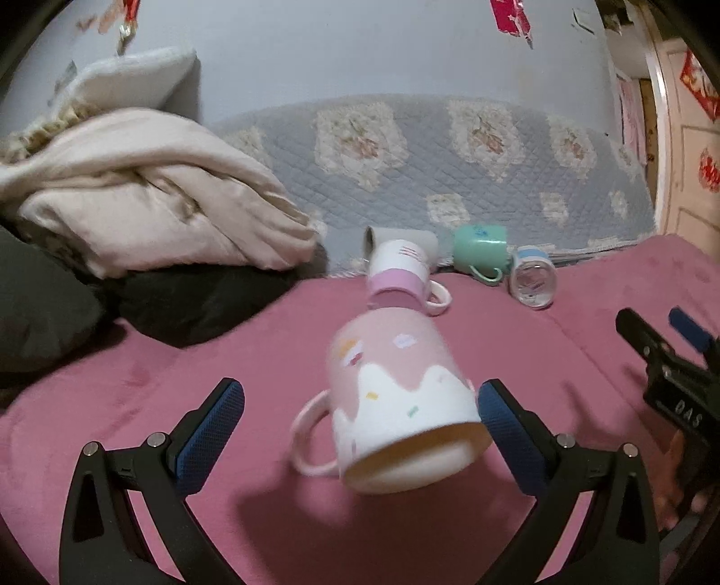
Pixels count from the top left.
1. How far is the surface at 280,107 to the surface at 256,107? Tell me briefly.
My estimate is 105 mm.
2. Determine whether the surface at 410,343 is located at a distance greater than 80 mm from the camera. Yes or no?
Yes.
3. Quick one: depth of the surface at 525,394? Tell me briefly.
It's about 208 mm away.
4. More than 1000 mm between the camera and the surface at 280,107? Yes or no?
No.
